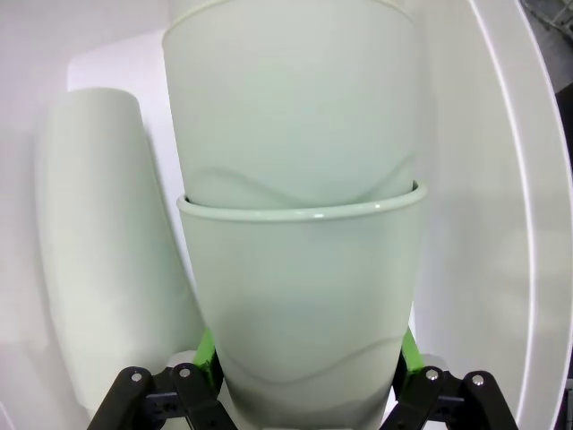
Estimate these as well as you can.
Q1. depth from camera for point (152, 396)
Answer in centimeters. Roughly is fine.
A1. ~8 centimeters.

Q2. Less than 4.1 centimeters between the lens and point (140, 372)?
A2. No.

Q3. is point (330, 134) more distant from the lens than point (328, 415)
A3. No.

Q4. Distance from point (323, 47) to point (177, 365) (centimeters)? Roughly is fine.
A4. ~10 centimeters.

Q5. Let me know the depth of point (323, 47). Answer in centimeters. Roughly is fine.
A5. ~6 centimeters.

